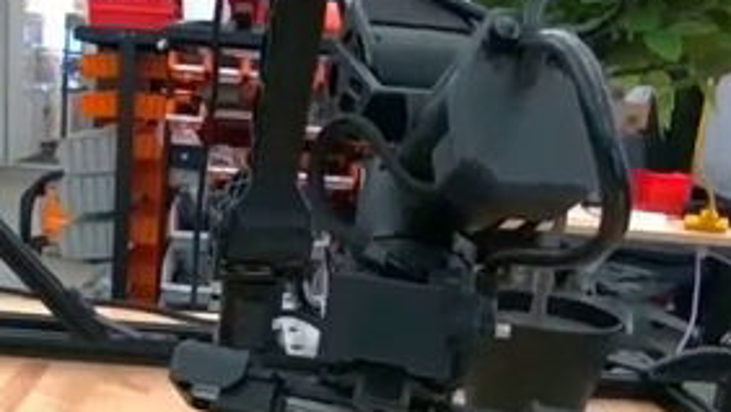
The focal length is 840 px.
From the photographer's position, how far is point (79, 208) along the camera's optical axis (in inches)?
101.44

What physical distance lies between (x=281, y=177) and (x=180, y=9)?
185.6 centimetres

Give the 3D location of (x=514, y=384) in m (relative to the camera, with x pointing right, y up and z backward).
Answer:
(0.105, -0.131, -0.629)

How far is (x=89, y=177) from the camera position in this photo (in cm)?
255.1

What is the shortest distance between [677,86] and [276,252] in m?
0.32

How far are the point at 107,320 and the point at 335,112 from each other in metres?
0.41

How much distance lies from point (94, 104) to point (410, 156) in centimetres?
233.7

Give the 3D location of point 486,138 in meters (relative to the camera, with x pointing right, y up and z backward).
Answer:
(0.041, 0.023, -0.316)

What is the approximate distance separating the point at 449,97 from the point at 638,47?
0.28 m

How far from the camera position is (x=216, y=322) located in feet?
2.60

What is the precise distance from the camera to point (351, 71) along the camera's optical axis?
40.0cm

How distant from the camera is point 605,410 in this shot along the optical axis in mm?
737

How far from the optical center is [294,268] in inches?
28.62

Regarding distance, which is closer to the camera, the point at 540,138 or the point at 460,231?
the point at 540,138

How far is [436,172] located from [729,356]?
555 millimetres

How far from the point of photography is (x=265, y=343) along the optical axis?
73.5 cm

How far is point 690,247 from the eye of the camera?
91.25 inches

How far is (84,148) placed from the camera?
100.75 inches

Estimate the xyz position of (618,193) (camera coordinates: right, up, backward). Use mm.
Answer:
(86, 3, -317)
